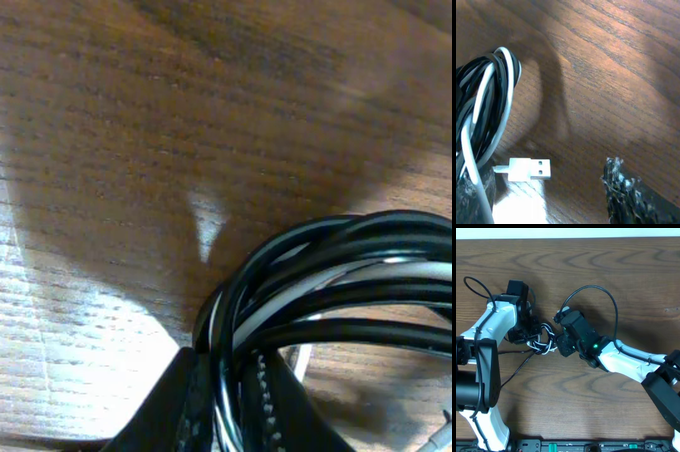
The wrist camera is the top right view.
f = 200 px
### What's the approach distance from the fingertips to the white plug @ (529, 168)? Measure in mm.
About 26 mm along the axis.

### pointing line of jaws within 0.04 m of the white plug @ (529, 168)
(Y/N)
Y

